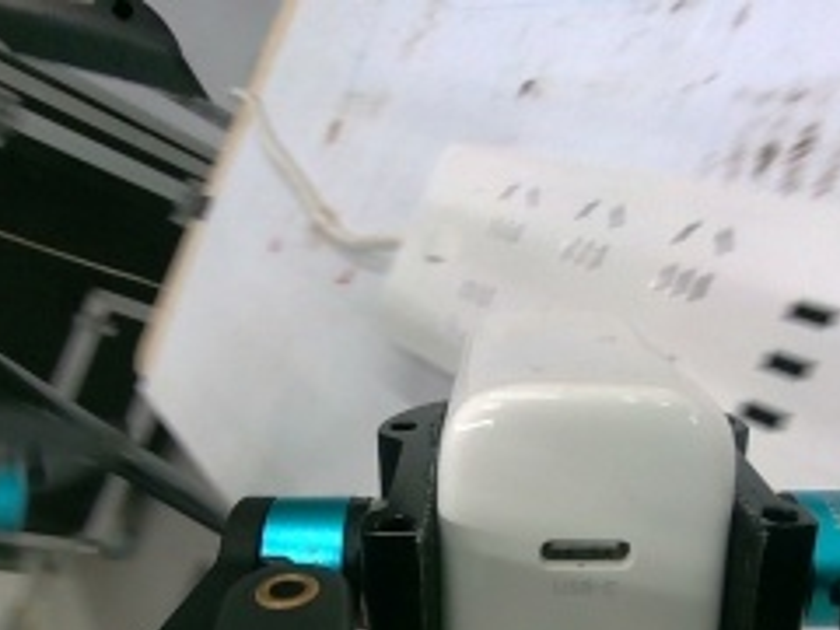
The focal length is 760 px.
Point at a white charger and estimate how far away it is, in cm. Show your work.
Position in the image: (586, 446)
Edges: (446, 563), (722, 563)
Span in pixels = 722 − 446 = 276 px
True span ≈ 3.0 cm
Distance from the camera = focal length × true span ÷ span in pixels = 760 × 3.0 ÷ 276 = 8.3 cm
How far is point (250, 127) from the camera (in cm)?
55.2
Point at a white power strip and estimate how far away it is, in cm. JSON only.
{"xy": [813, 306], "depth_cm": 18.8}
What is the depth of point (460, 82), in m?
0.370
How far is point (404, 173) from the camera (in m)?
0.386
